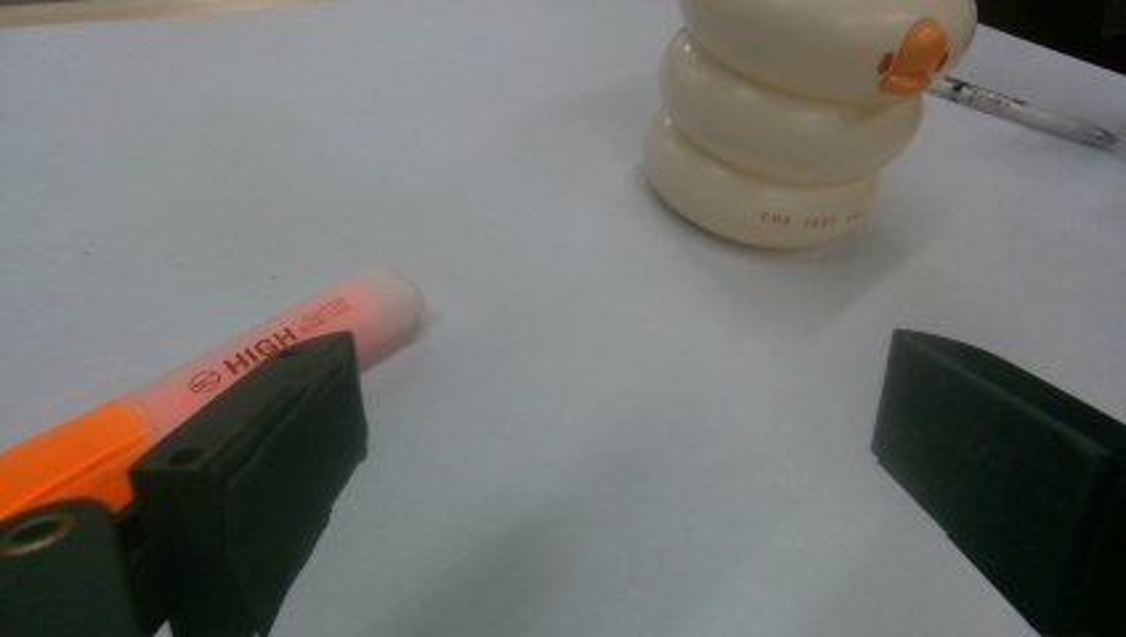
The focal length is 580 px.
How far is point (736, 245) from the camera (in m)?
0.238
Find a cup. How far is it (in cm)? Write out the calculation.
Location: (782, 136)
Opposite edges: (651, 124), (917, 124)
Apparent span = 917 − 651 = 266 px
Real span ≈ 9.7 cm
Depth = focal length × real span ÷ apparent span = 580 × 9.7 ÷ 266 = 21.2 cm
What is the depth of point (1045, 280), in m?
0.248
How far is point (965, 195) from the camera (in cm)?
29.0
